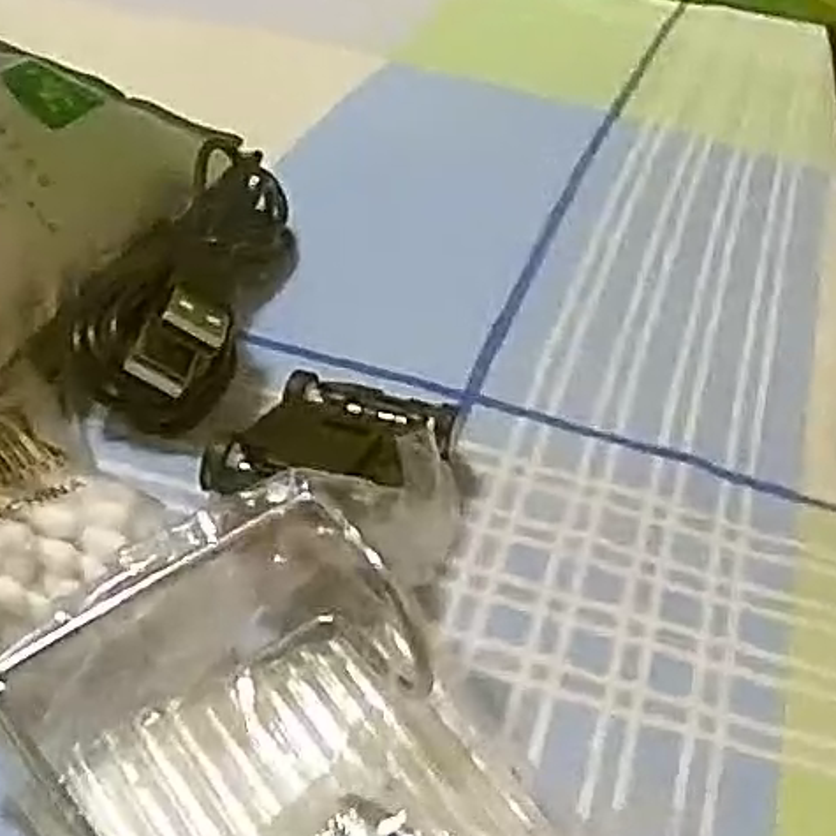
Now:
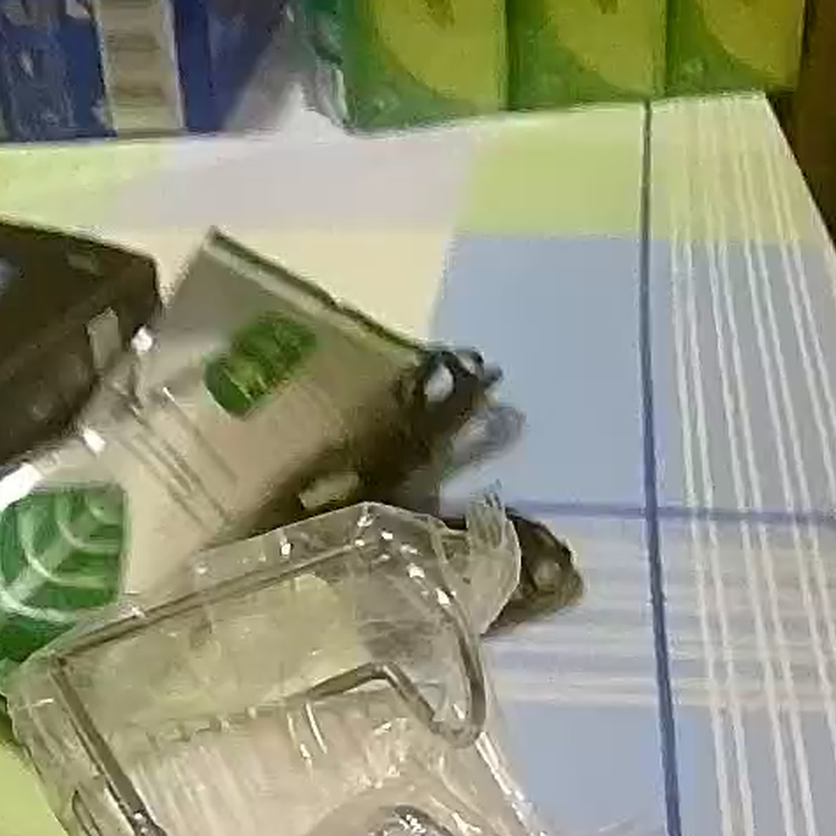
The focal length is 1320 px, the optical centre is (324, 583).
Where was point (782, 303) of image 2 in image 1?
[754, 221]
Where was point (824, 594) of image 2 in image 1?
[666, 548]
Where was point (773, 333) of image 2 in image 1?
[729, 246]
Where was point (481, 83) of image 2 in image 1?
out of view
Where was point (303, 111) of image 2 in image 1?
out of view
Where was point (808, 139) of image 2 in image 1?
out of view
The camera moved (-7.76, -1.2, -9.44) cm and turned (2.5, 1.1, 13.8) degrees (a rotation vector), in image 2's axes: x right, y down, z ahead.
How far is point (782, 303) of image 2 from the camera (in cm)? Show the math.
Same point in image 1: (754, 221)
Lens distortion: too large to triangulate
Estimated depth ≈ 45.4 cm
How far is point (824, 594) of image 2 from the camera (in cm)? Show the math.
Same point in image 1: (666, 548)
Lens distortion: too large to triangulate
Estimated depth ≈ 34.2 cm
